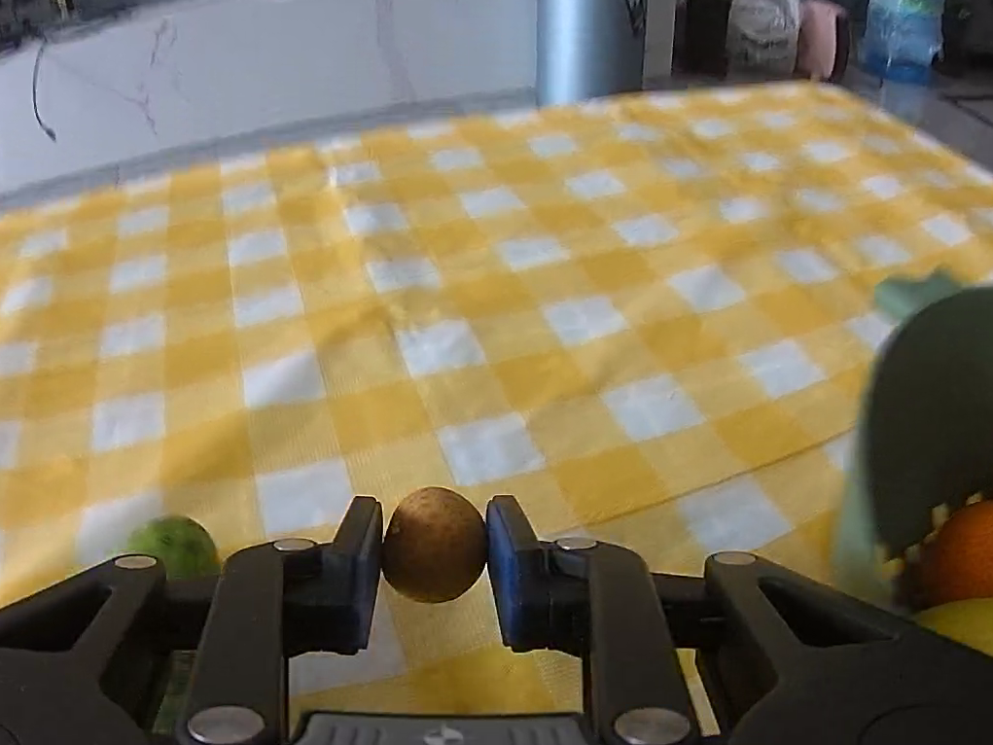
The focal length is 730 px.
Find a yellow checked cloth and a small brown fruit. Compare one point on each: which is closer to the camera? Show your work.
Yellow checked cloth: at (609, 313), depth ≈ 29.5 cm
Small brown fruit: at (436, 537), depth ≈ 12.7 cm
Compare the depths: 12.7 < 29.5
Closer to the camera: small brown fruit
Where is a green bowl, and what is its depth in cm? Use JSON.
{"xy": [986, 374], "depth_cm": 17.2}
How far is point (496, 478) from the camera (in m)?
0.228
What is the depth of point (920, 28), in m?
1.771
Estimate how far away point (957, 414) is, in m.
0.171
